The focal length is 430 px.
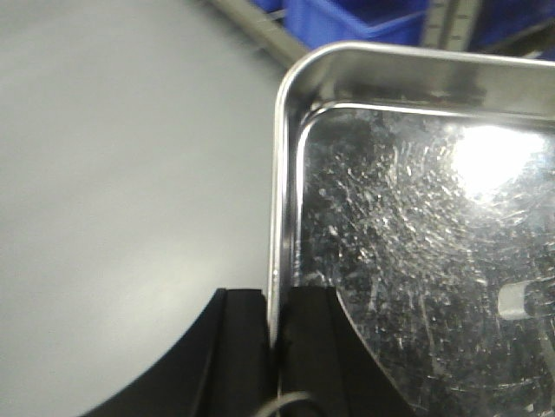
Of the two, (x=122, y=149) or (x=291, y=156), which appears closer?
(x=291, y=156)

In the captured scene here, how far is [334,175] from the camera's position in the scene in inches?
6.23

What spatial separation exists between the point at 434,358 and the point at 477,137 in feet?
0.294

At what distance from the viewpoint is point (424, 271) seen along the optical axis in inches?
6.00

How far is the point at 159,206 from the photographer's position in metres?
1.325

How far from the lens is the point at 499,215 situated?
167mm

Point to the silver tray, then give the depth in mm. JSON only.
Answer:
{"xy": [416, 244], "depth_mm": 151}

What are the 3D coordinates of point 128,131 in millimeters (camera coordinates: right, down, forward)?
(-472, -196, 1457)

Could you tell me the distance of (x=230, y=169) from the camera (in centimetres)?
150.4

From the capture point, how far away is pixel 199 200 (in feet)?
4.582

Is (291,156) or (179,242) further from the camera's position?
(179,242)

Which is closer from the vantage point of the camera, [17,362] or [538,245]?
[538,245]

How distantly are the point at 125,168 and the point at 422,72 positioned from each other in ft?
4.385

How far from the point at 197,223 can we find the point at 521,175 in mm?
1189

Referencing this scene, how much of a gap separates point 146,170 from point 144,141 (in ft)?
0.336

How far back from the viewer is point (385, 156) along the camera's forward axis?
159mm

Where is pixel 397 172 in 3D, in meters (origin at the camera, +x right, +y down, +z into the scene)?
(0.047, -0.006, 0.154)

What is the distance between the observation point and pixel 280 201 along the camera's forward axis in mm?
168
